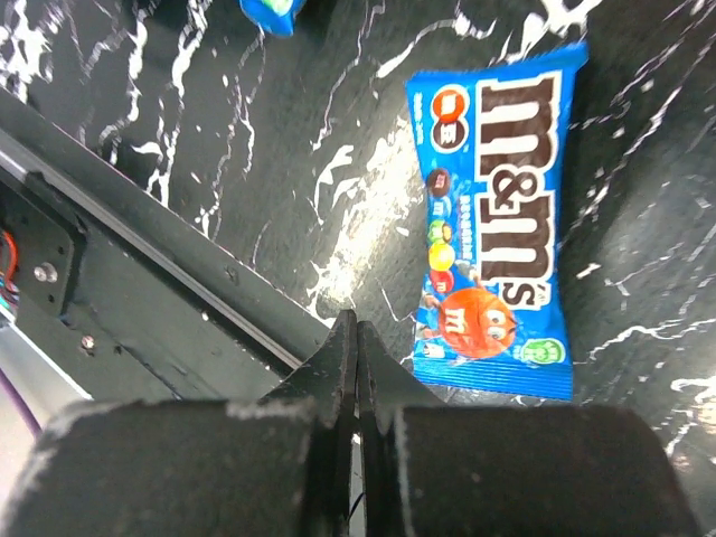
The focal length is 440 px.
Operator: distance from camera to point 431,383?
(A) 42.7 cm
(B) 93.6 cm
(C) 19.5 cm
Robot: (C) 19.5 cm
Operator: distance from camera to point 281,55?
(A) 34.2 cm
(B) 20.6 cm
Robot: (B) 20.6 cm
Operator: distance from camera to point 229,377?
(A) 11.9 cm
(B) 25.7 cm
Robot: (B) 25.7 cm
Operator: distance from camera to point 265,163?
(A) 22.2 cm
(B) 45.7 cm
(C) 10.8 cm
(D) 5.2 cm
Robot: (A) 22.2 cm
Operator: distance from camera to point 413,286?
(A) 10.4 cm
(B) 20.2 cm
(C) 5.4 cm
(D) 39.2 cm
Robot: (B) 20.2 cm
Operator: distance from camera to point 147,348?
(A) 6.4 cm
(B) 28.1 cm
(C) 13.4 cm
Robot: (B) 28.1 cm
